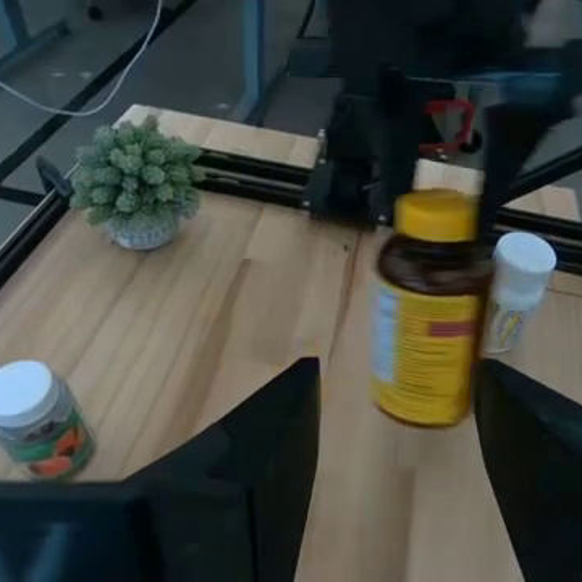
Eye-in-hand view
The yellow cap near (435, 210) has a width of 41mm.
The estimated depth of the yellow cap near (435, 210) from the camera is 275mm.
